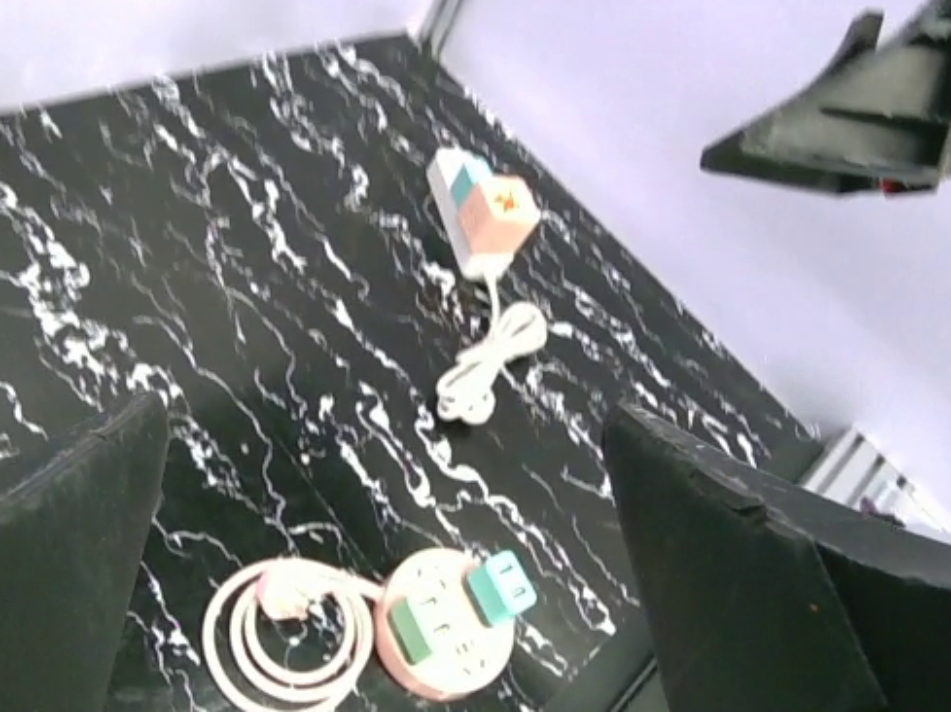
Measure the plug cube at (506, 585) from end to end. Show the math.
True span ≈ 4.5 cm
Edge pixels: (473, 604), (526, 574)
Apparent span = √((526 - 473)² + (604 - 574)²) = 61 px
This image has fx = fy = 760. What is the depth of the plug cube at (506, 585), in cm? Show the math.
Depth = focal length × true span / apparent span = 760 × 4.5 / 61 = 56.1 cm
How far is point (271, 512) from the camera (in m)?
0.57
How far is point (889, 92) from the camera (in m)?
0.33
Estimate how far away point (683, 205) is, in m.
0.89
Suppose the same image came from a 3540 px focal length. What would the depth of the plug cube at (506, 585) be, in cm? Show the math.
Depth = focal length × true span / apparent span = 3540 × 4.5 / 61 = 261.1 cm
